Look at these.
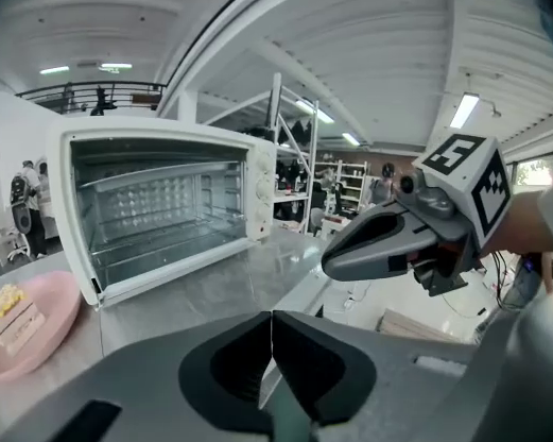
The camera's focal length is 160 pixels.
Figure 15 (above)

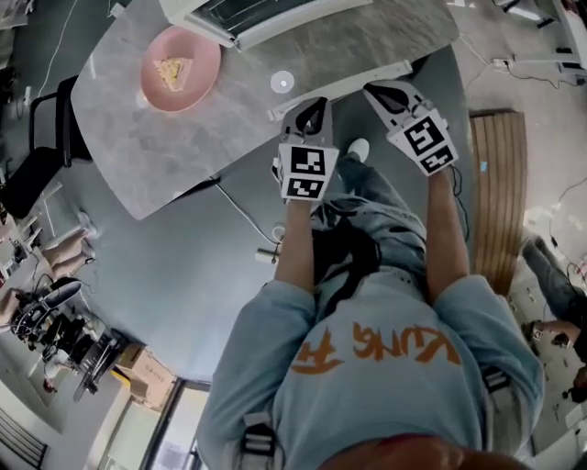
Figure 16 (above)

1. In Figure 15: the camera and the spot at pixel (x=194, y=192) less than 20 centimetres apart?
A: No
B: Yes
A: No
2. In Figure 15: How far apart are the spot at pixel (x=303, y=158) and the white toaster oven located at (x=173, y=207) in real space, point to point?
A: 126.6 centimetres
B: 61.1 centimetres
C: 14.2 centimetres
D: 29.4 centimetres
A: 126.6 centimetres
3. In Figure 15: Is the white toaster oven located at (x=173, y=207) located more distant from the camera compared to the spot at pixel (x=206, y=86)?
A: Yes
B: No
B: No
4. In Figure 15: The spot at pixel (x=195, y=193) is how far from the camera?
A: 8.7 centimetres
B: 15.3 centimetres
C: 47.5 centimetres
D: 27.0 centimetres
C: 47.5 centimetres
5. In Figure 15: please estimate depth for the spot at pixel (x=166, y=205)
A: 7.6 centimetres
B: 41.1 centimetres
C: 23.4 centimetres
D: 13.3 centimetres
B: 41.1 centimetres
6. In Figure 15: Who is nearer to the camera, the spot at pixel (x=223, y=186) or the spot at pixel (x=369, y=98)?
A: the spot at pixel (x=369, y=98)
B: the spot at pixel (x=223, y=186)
B: the spot at pixel (x=223, y=186)
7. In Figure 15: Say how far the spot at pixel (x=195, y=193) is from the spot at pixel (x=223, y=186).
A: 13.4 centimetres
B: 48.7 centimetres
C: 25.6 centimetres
A: 13.4 centimetres
